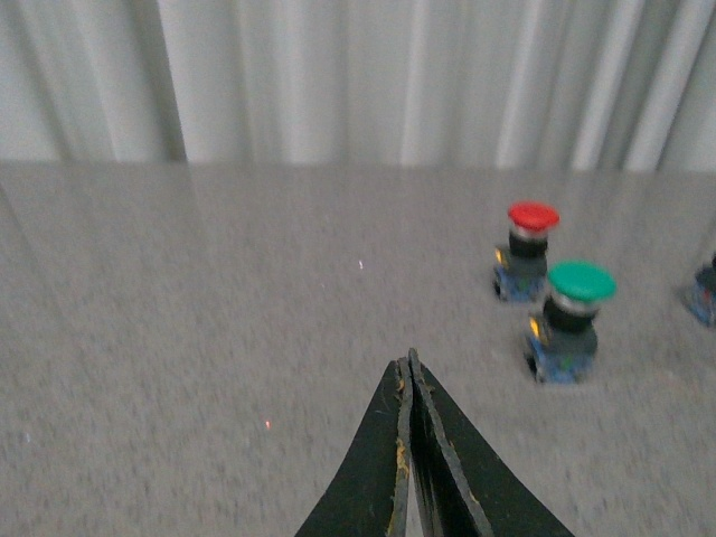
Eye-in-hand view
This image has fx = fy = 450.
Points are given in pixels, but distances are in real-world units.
The distance of the point at (88, 142) from the point at (412, 204) is about 0.502 metres.
The front-to-back separation from the point at (694, 359) back to the point at (508, 141) is 0.328 metres.
Between the point at (450, 141) and the point at (539, 457), the more distant from the lens is the point at (450, 141).
